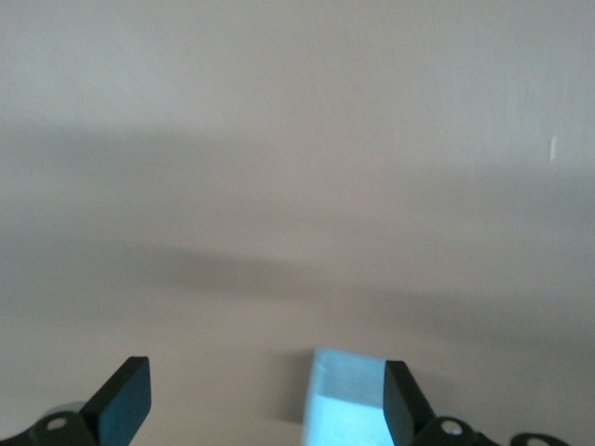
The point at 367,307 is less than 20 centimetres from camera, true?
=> No.
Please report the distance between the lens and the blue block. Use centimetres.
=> Maybe 28.8 centimetres.
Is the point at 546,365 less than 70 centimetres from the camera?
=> Yes.
